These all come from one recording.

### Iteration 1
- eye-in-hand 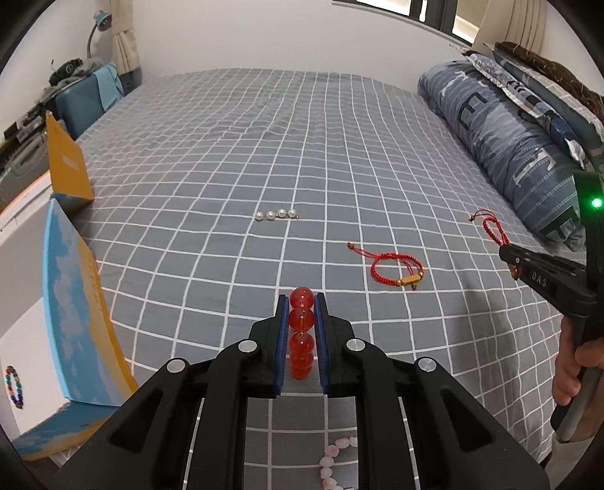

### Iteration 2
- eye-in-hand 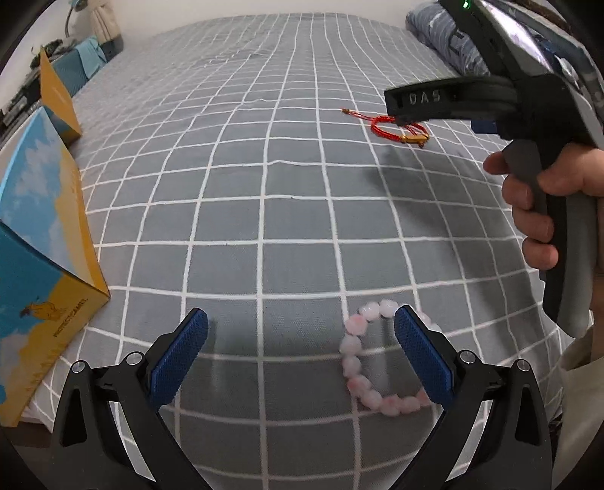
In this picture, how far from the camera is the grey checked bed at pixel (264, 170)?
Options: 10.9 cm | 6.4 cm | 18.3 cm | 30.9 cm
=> 18.3 cm
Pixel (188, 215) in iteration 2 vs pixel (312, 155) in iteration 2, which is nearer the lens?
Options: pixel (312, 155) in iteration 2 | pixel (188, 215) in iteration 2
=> pixel (188, 215) in iteration 2
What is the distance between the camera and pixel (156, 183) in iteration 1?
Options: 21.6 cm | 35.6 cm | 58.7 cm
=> 35.6 cm
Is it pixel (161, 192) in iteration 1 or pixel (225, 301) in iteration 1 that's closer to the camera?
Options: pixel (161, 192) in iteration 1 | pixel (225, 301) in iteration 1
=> pixel (225, 301) in iteration 1
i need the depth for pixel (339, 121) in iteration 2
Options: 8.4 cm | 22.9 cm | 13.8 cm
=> 22.9 cm
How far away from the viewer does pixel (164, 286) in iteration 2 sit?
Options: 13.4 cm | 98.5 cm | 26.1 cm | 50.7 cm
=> 13.4 cm
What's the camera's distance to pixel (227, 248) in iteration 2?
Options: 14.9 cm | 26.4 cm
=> 14.9 cm
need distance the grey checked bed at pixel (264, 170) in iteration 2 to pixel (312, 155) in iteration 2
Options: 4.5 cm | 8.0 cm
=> 4.5 cm
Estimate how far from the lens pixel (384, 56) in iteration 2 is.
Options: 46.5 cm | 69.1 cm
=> 46.5 cm
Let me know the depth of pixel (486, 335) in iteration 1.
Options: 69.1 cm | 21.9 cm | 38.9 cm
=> 21.9 cm
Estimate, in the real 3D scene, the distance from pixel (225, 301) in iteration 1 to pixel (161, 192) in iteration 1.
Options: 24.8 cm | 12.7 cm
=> 24.8 cm
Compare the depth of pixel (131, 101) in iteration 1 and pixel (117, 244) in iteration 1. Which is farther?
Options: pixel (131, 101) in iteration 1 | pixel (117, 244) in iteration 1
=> pixel (131, 101) in iteration 1
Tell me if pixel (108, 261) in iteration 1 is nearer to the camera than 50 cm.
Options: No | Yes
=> Yes
